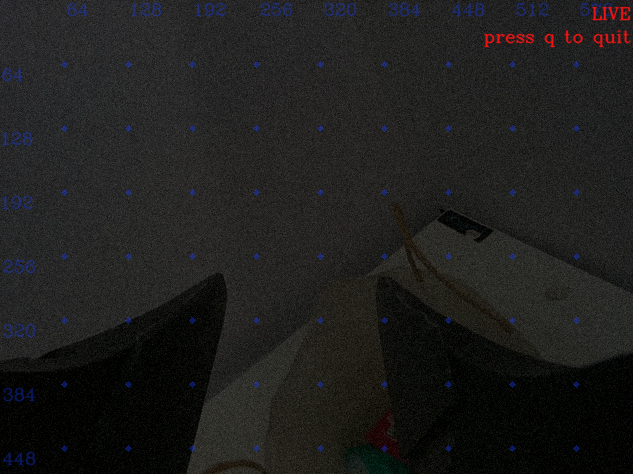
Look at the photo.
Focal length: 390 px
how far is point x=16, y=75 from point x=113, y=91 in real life Approximately 3.9 inches
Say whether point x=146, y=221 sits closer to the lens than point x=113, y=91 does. No
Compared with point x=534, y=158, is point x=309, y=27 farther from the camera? Yes
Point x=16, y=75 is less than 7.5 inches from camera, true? No
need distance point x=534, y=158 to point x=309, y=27 Approximately 14.1 inches
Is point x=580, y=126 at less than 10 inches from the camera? No
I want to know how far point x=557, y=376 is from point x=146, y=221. Approximately 23.3 inches
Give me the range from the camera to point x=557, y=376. Approximately 1.6 inches
